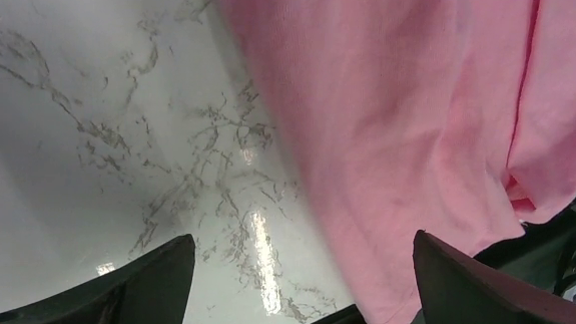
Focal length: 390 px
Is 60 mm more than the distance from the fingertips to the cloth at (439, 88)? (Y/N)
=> N
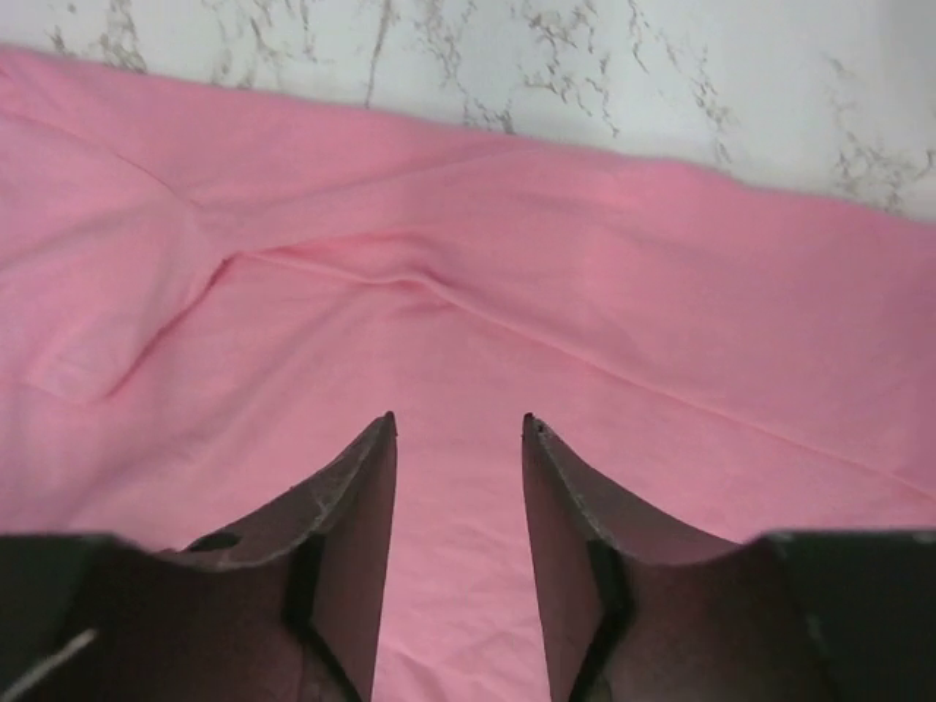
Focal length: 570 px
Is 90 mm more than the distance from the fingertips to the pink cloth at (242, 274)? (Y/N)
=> N
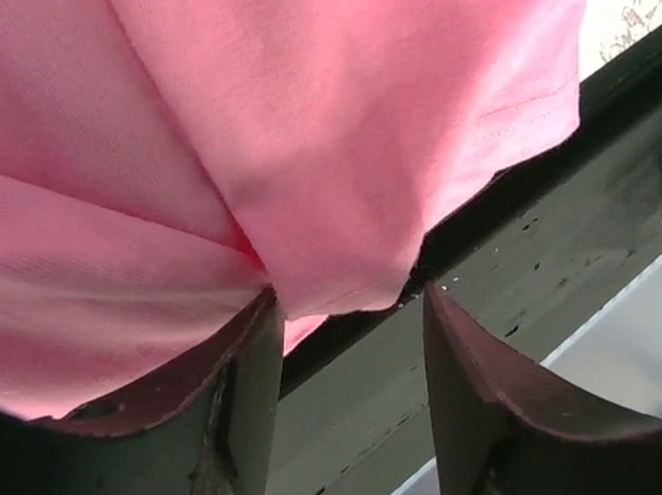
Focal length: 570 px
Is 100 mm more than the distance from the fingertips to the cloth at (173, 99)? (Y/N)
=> Y
